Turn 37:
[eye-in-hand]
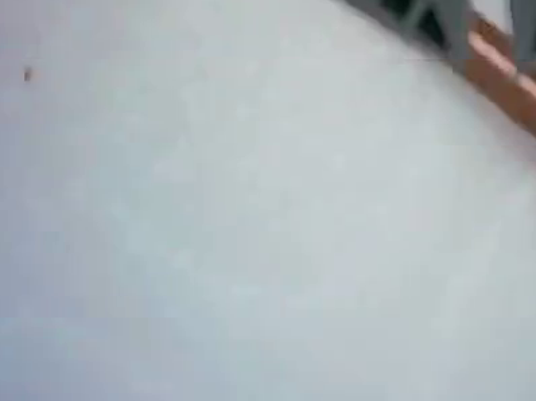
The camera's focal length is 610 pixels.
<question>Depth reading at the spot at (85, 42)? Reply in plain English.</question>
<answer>Close to 220 millimetres.</answer>
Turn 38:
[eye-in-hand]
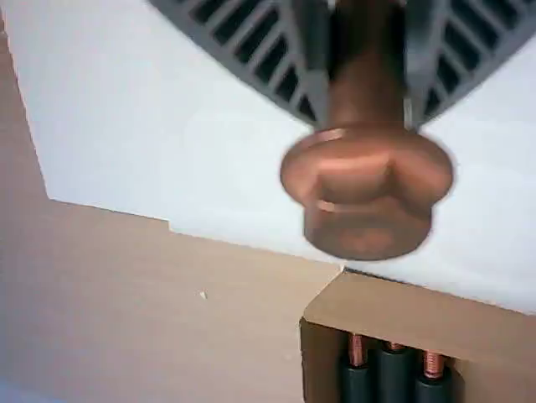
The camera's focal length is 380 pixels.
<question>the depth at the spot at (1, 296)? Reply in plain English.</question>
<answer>Close to 262 millimetres.</answer>
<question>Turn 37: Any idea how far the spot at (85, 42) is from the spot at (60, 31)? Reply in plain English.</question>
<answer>About 9 millimetres, straight-line.</answer>
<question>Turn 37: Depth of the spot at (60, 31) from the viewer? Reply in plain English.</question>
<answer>Its depth is about 220 millimetres.</answer>
